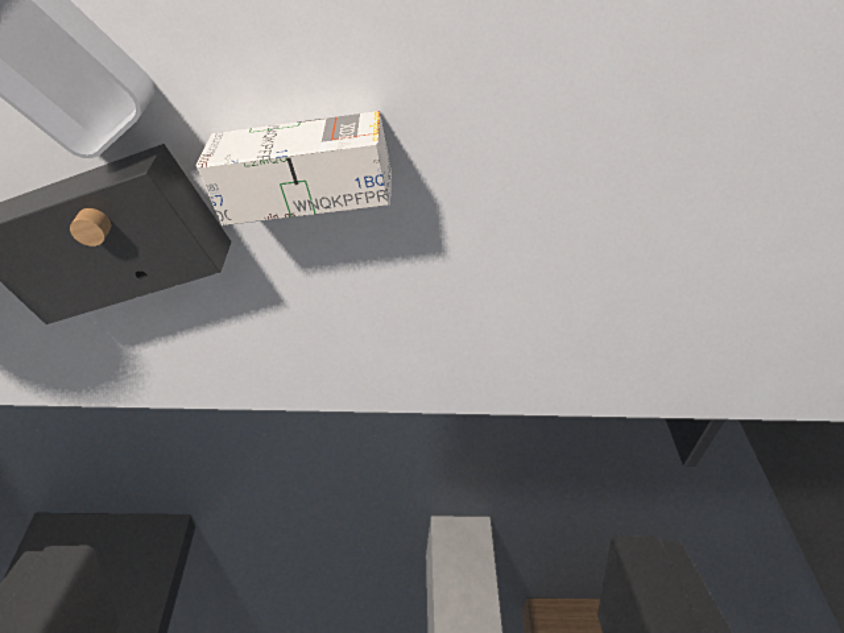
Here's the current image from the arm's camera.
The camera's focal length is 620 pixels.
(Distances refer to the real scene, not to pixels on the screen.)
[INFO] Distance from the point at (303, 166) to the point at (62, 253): 11.7 centimetres
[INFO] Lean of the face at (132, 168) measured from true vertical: 0 degrees
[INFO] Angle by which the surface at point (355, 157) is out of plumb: 90 degrees
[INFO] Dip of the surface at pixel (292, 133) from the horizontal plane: 90 degrees
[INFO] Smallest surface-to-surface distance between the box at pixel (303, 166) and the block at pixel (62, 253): 1.6 centimetres
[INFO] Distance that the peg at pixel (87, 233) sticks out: 0.8 centimetres
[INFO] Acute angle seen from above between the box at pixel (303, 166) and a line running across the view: 8 degrees
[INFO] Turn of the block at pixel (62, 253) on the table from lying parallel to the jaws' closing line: 19 degrees
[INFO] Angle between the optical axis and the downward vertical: 43 degrees
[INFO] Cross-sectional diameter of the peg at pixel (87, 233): 1.3 centimetres
